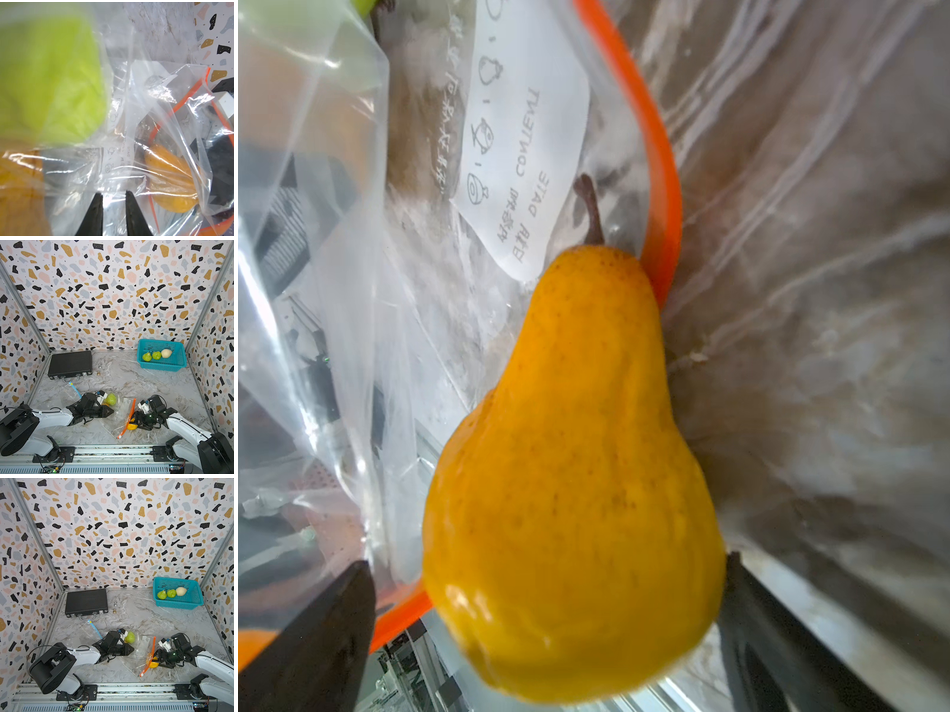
hand-frame displacement to the orange zip at pixel <659, 155> = right: 2 centimetres, up: 8 centimetres and forward: 3 centimetres
